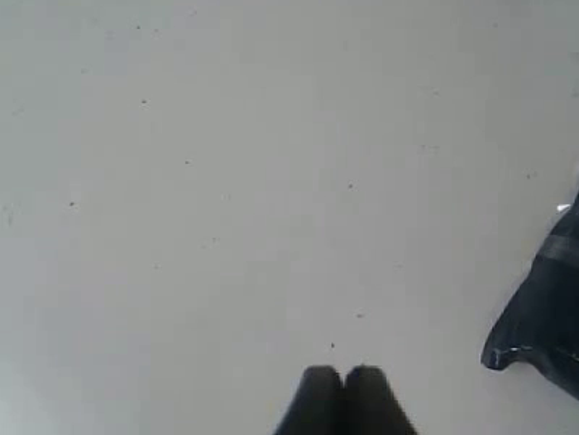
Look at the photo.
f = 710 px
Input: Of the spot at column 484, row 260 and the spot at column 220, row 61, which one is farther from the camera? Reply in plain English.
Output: In terms of distance to the camera, between the spot at column 220, row 61 and the spot at column 484, row 260 the larger belongs to the spot at column 220, row 61.
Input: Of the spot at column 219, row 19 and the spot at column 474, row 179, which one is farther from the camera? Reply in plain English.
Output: In terms of distance to the camera, between the spot at column 474, row 179 and the spot at column 219, row 19 the larger belongs to the spot at column 219, row 19.
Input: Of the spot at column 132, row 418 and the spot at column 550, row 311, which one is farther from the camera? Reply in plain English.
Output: In terms of distance to the camera, between the spot at column 550, row 311 and the spot at column 132, row 418 the larger belongs to the spot at column 132, row 418.
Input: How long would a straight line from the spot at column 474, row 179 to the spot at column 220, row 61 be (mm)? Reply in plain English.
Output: The real-world distance between the spot at column 474, row 179 and the spot at column 220, row 61 is approximately 183 mm.
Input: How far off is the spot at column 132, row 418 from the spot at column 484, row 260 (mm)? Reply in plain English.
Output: The straight-line distance between the spot at column 484, row 260 and the spot at column 132, row 418 is 212 mm.
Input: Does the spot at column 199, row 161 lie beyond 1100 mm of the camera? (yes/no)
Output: No.
